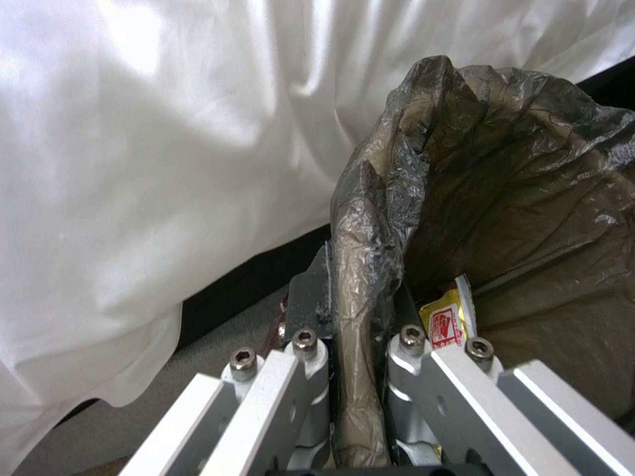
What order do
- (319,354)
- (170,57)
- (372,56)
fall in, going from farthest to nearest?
(372,56) > (170,57) > (319,354)

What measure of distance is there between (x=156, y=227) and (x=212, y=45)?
0.077 meters

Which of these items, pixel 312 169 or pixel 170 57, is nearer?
pixel 170 57

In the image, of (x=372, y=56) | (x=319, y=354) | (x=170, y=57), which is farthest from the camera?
(x=372, y=56)

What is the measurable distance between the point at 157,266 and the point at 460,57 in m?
0.239

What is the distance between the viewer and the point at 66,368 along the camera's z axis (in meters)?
0.179

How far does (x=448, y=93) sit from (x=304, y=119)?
0.085 m

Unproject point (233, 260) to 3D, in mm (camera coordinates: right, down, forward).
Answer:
(-57, 10, 217)

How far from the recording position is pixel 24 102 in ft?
0.408

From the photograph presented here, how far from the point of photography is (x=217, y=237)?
0.648ft

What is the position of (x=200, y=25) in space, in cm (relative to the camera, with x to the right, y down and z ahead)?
(-5.2, -7.3, 14.4)

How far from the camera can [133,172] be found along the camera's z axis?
15.5 centimetres

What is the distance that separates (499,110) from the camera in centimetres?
16.3

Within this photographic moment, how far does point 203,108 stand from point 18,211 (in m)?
0.086

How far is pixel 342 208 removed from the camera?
12.2cm

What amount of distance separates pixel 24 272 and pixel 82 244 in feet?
0.080

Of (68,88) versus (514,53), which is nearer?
(68,88)

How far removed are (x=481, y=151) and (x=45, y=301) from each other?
9.23 inches

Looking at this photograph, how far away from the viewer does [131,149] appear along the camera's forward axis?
14.9cm

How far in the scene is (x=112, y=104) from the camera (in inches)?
5.44

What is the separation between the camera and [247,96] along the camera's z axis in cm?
16.8

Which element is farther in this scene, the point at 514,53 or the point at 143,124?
the point at 514,53

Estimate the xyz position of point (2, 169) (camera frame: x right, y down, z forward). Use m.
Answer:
(-0.128, -0.022, 0.130)
